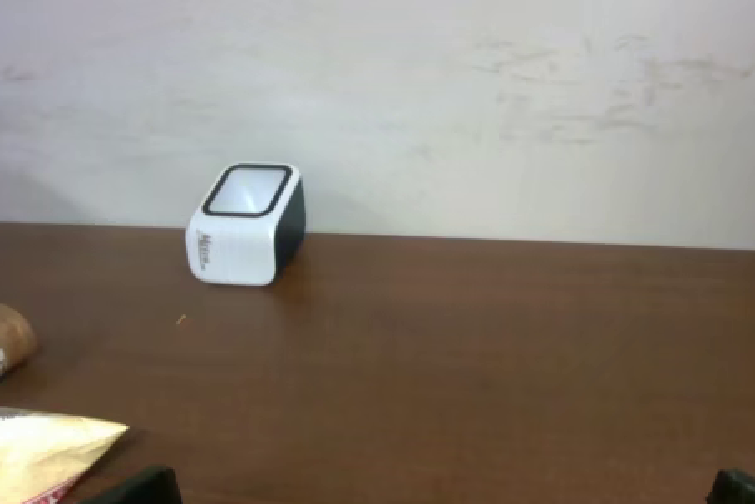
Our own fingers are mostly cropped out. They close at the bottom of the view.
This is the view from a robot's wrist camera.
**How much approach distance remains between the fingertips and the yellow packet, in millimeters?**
131

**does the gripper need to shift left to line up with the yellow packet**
Yes

